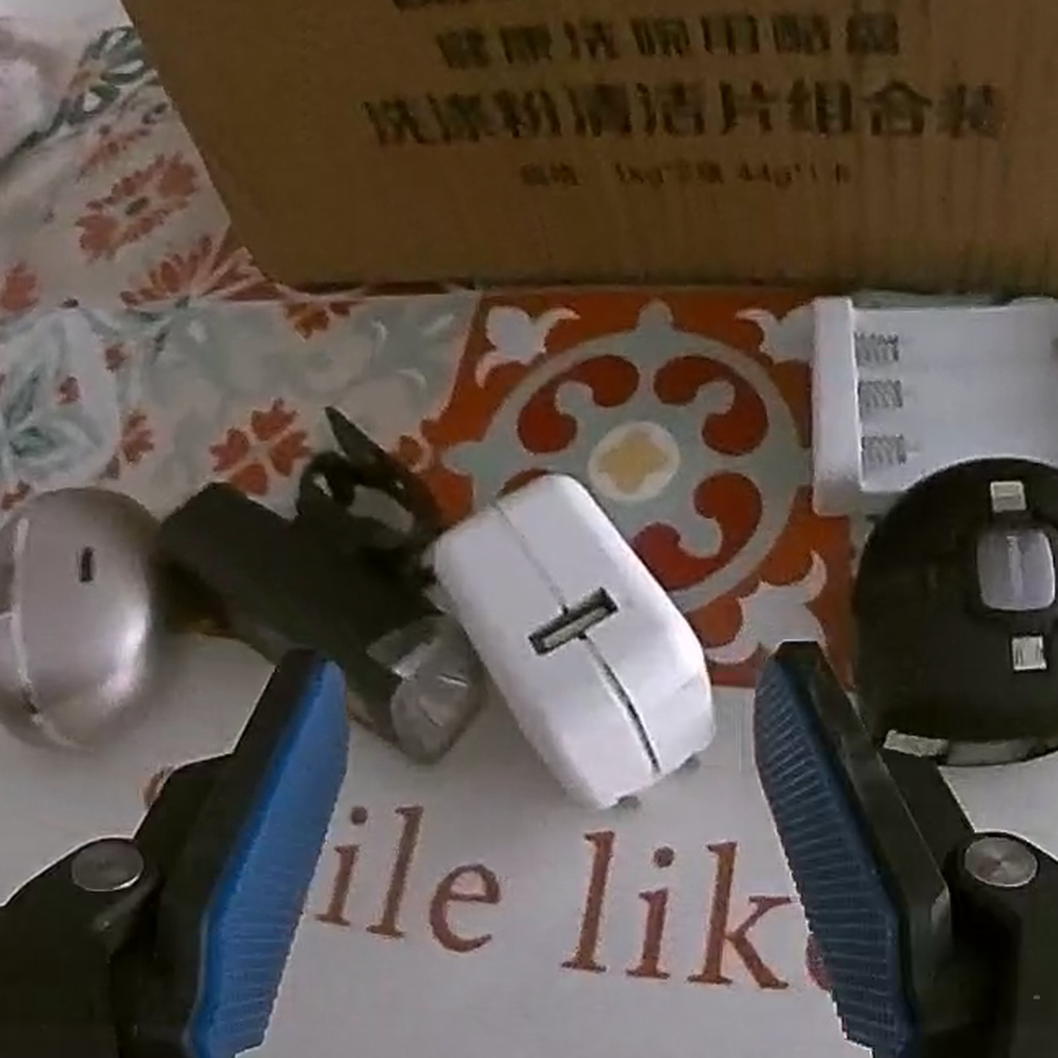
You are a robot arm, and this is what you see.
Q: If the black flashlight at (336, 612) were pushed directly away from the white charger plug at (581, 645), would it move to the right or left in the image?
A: left
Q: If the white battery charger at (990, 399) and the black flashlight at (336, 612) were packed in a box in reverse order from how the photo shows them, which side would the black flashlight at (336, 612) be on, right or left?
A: right
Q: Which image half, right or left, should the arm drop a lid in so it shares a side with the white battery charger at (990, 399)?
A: right
